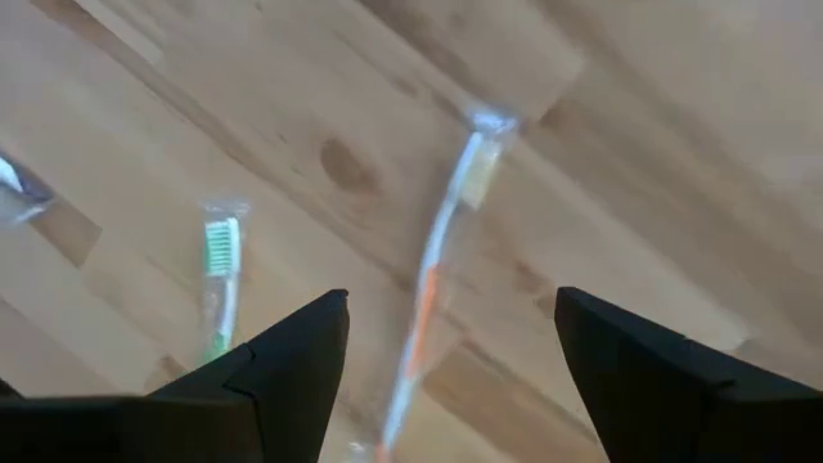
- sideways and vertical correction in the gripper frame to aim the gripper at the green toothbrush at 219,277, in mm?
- 119 mm to the left and 46 mm down
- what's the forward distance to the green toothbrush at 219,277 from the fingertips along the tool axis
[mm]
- 105 mm
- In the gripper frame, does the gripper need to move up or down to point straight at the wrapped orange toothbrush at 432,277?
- down
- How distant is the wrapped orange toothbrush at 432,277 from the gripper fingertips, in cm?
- 10.2 cm
